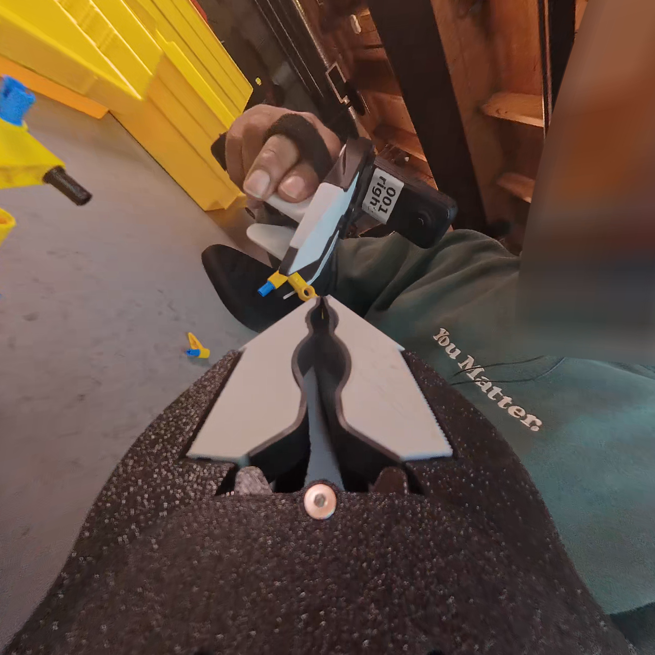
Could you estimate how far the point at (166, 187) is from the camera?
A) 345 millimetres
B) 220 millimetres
A
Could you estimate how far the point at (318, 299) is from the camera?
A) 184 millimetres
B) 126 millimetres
B
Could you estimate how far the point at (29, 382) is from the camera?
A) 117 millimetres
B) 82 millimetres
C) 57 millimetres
A
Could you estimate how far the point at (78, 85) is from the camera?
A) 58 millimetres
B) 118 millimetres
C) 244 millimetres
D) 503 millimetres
C
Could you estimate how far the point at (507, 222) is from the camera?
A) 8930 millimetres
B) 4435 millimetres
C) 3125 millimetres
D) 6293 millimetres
B
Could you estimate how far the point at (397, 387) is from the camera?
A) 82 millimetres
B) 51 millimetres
A
